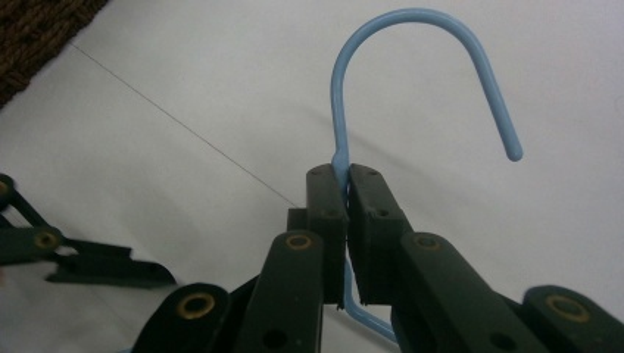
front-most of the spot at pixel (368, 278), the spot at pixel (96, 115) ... the spot at pixel (368, 278)
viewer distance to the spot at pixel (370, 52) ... 17.9cm
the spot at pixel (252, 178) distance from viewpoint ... 16.3cm
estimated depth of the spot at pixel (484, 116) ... 16.4cm
